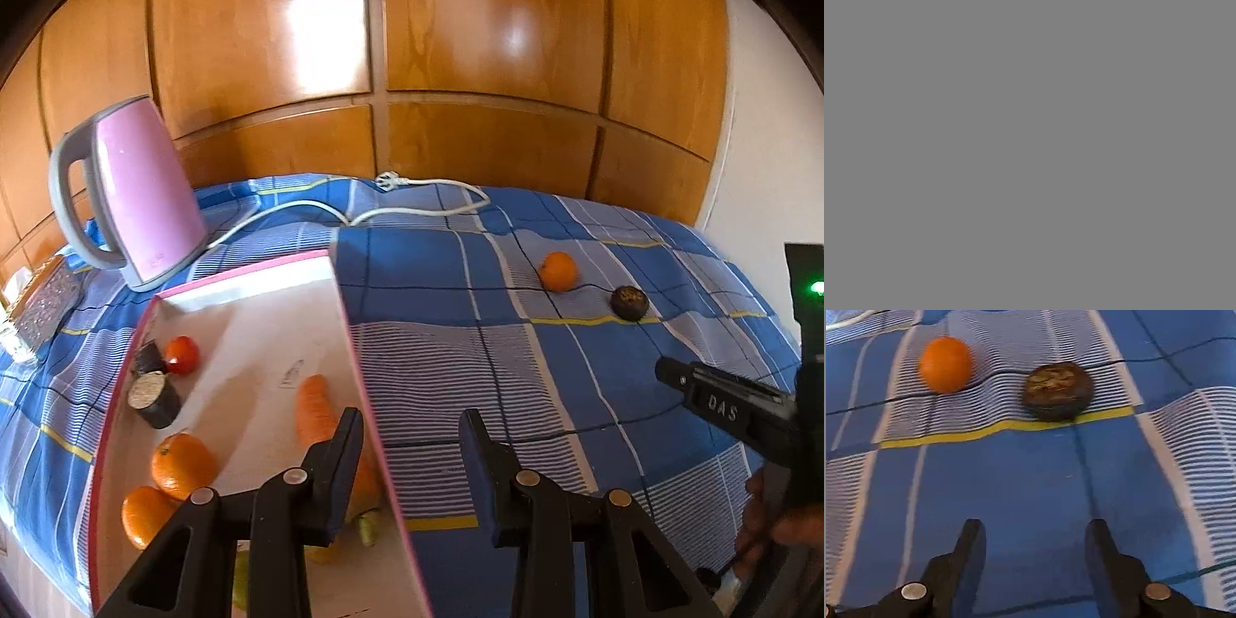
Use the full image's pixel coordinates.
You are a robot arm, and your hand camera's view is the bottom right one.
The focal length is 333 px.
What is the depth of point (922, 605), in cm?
7.0
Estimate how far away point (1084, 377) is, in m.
0.190
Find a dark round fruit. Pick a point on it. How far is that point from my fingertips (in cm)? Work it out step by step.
Where the fingertips would meet: pixel (1038, 530), depth ≈ 12.9 cm
Dark round fruit: pixel (1057, 390), depth ≈ 18.6 cm
Ahead = object depth - fingertip depth = 18.6 - 12.9 = 5.7 cm
Right of the fingertips ≈ 1.1 cm
Down from the fingertips ≈ -6.4 cm
Straight-line distance = √(ahead² + right² + down²) = √(5.7² + 1.1² + (-6.4)²) = 8.6 cm
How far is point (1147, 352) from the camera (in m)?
0.230
